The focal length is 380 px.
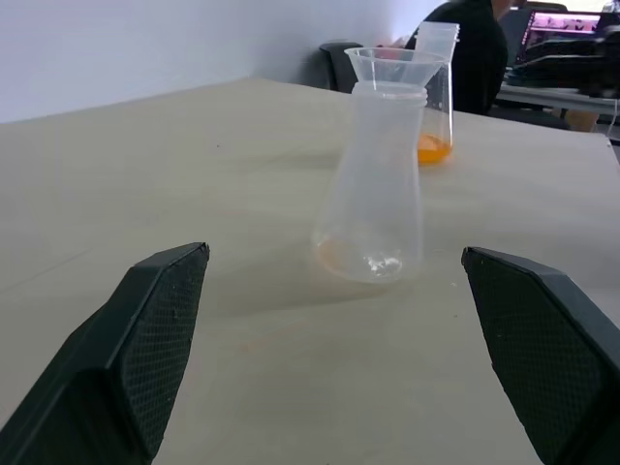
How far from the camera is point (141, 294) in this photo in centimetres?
6.8

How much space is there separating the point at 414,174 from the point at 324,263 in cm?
9.4

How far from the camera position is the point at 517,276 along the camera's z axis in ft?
0.258

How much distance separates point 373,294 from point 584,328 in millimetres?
208

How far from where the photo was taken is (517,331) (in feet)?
0.255

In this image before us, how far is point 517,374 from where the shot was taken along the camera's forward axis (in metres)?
0.078

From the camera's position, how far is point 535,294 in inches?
2.85

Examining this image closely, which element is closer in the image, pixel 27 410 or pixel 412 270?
pixel 27 410

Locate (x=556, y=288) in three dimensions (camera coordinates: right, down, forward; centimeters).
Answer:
(4.6, 1.0, 7.1)

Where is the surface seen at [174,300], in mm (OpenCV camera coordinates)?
(-28, 14, 78)

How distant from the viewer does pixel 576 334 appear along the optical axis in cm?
6.2

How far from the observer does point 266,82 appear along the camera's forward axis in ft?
2.964

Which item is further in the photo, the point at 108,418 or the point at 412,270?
the point at 412,270

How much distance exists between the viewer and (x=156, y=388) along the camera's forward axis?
0.224ft

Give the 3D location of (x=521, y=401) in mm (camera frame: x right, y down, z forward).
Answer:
(43, 34, 76)

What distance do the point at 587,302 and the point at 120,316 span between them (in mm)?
82

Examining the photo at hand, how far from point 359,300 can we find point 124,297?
8.27 inches

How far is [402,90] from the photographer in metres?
0.220

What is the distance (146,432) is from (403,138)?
206mm

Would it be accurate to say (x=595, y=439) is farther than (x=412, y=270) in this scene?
No
